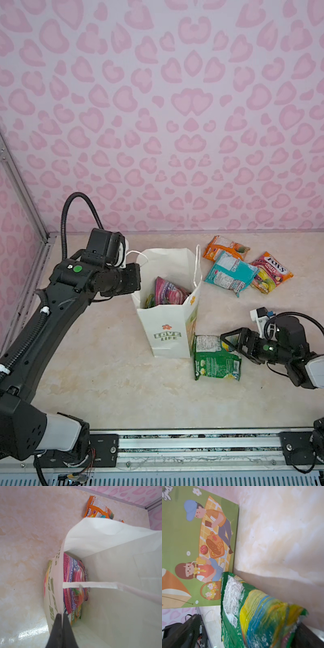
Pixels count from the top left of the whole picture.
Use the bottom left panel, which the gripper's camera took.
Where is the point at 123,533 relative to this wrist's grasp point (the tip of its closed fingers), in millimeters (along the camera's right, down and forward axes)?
(79, -95, 51)

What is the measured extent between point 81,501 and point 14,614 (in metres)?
0.486

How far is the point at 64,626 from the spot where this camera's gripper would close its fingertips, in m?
0.021

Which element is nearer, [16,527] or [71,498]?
[16,527]

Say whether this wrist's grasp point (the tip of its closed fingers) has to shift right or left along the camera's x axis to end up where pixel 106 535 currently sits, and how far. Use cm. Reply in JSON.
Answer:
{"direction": "right", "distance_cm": 5.7}

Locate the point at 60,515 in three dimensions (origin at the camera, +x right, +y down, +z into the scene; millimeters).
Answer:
(-85, -191, 348)

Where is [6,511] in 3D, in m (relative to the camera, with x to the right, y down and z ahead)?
(-0.237, -0.170, 0.248)

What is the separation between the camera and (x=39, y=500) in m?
0.309

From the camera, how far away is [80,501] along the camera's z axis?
16.04 inches

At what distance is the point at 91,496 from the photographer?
43.7 centimetres

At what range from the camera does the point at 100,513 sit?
16.78 inches

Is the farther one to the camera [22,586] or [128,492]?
[128,492]

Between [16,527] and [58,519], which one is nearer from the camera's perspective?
[16,527]

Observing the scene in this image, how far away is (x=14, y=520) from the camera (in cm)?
25.7

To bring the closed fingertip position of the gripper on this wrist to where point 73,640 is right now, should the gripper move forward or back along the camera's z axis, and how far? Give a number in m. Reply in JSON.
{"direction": "back", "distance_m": 0.030}

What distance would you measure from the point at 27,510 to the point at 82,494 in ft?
0.865

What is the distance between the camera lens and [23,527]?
0.271 meters

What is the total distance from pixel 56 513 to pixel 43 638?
0.420m

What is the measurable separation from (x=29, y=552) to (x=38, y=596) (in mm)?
142

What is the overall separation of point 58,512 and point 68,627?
375 mm

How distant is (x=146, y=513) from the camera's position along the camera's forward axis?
68.2 cm

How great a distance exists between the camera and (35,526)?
11.51 inches

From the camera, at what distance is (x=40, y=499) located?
31.1cm

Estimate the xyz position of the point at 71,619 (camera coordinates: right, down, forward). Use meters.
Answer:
(-0.030, 0.146, 0.272)

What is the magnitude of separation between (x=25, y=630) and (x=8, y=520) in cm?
32.9

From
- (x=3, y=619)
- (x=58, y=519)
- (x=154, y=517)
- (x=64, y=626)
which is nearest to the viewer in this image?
(x=64, y=626)

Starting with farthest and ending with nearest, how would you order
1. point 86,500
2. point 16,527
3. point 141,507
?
1. point 141,507
2. point 86,500
3. point 16,527
